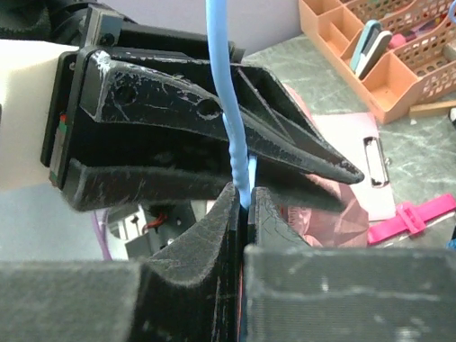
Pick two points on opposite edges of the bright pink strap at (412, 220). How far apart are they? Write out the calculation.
True size ≈ 4.8 cm
Opposite edges: (408, 202), (415, 233)
Size in pixels = √((415 - 408)² + (233 - 202)²) = 32 px
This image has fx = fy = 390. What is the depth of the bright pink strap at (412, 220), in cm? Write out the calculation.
Depth = focal length × true size / size in pixels = 390 × 4.8 / 32 = 58.5 cm
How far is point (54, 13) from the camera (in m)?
0.19
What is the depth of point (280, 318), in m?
0.03
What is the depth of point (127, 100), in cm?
13.7
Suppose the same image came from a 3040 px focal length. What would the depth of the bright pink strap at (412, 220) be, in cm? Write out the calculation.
Depth = focal length × true size / size in pixels = 3040 × 4.8 / 32 = 456.0 cm
